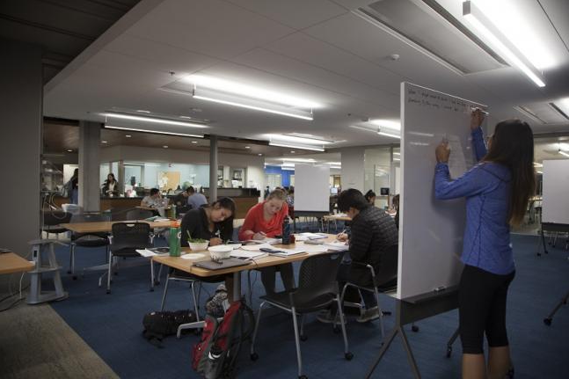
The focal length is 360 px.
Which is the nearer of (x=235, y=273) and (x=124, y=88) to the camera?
(x=235, y=273)

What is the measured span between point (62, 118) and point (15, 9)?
5.35m

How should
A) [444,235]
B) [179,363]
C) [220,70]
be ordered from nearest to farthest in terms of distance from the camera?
[444,235]
[179,363]
[220,70]

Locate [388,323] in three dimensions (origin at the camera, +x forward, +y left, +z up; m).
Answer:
(3.47, -1.00, -1.29)

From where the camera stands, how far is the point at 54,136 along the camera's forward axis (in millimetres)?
11371

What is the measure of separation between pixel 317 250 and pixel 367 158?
393 inches

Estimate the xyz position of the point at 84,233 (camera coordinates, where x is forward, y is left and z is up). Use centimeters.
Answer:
(483, 269, -59)

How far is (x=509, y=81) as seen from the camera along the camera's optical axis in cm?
489

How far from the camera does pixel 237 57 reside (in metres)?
4.17

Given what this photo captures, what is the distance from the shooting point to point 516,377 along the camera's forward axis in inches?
98.7

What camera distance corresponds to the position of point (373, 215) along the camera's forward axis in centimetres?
303

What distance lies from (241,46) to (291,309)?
2754 millimetres

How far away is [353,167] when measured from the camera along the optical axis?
12.9 m

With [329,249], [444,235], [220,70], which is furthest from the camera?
[220,70]

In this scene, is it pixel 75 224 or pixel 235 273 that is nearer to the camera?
pixel 235 273

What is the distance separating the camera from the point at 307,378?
2.41 m

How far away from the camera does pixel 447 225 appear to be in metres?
2.07

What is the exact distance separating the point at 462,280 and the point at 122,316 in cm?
316

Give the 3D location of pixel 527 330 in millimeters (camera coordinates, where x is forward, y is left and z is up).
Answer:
(3352, -2263, -1312)

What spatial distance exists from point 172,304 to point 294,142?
7.82 meters

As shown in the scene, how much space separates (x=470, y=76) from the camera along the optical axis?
466cm

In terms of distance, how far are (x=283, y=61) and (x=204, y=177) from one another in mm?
12694

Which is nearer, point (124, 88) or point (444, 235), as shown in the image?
point (444, 235)
